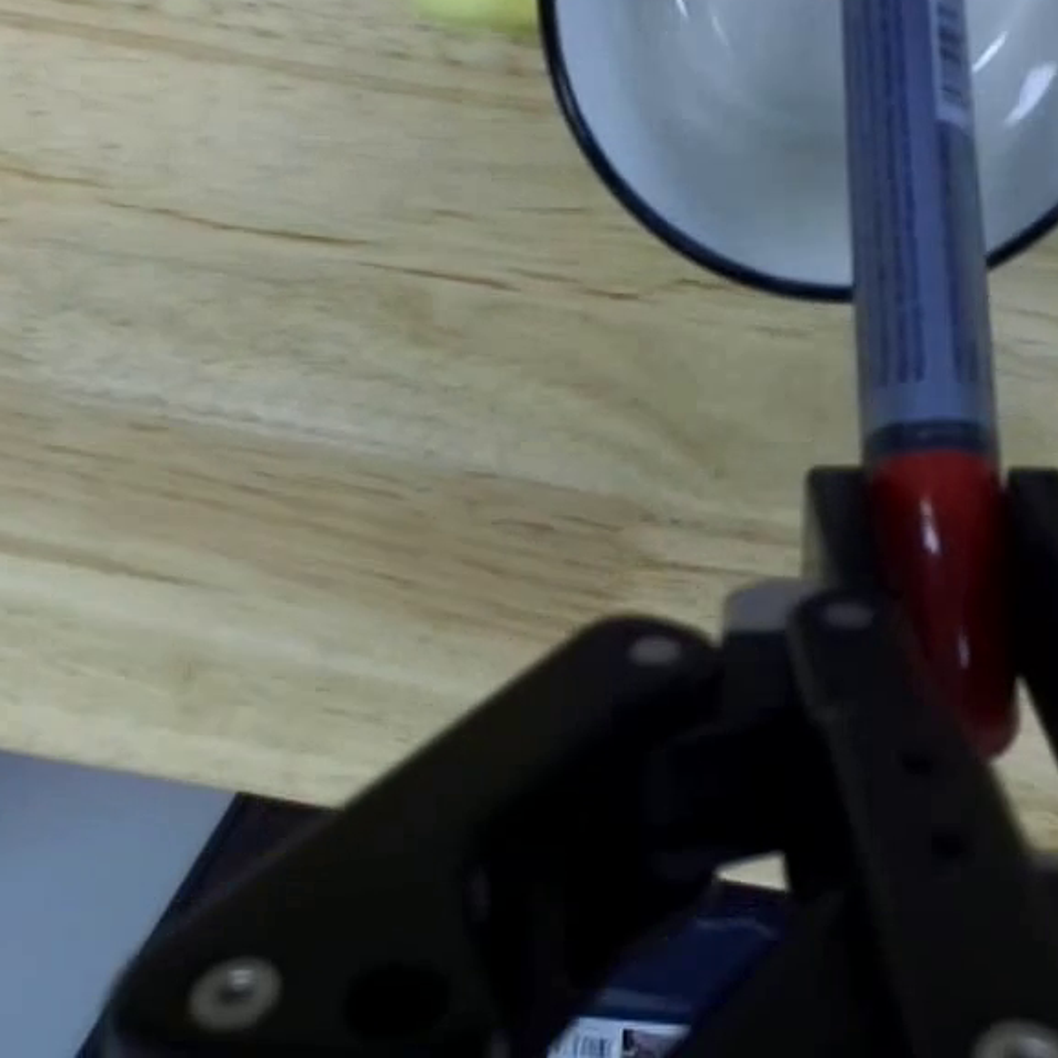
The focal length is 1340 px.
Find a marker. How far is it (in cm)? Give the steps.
Position in the image: (921, 257)
Edges: (855, 327), (987, 319)
Apparent size = sqrt((987 - 855)**2 + (327 - 319)**2) = 132 px
True size ~ 1.7 cm
Depth = focal length * true size / apparent size = 1340 * 1.7 / 132 = 17.3 cm
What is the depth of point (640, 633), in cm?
12.0
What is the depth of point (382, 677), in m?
0.377
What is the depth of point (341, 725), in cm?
38.5
